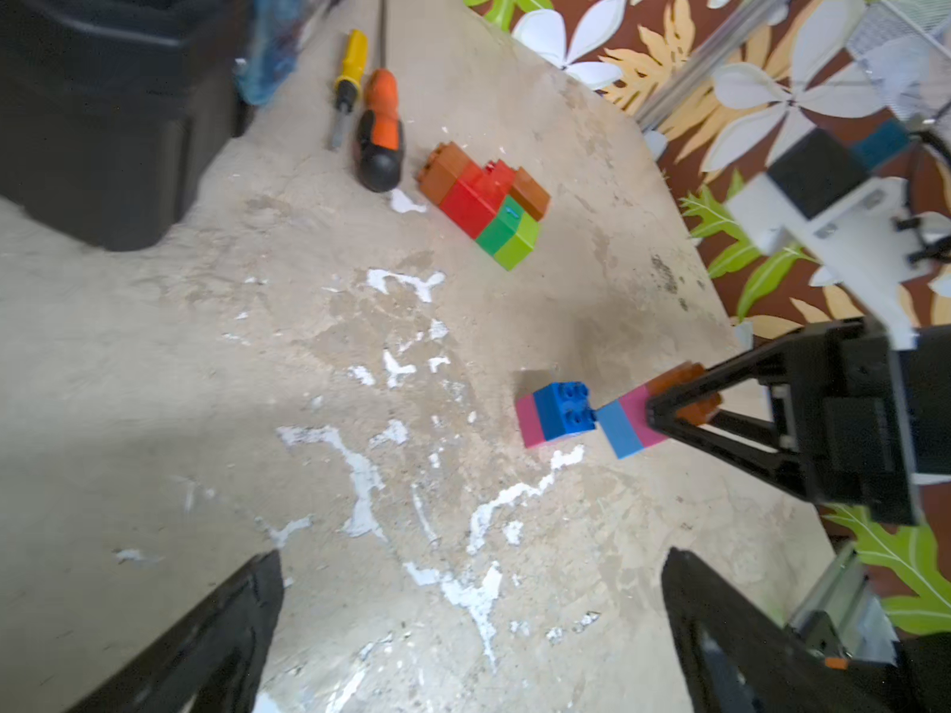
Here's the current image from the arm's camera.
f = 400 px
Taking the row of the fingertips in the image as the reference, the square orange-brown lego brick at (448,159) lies above it.
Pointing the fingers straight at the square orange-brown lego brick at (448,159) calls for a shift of 2.1 cm left and 7.2 cm up.
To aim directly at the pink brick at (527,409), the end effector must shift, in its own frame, down.
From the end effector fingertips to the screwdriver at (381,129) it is 25.7 cm.
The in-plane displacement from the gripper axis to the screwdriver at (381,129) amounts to 6.3 cm left and 9.0 cm up.
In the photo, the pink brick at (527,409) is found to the right of the gripper.
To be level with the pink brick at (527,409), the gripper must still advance 16.4 cm.
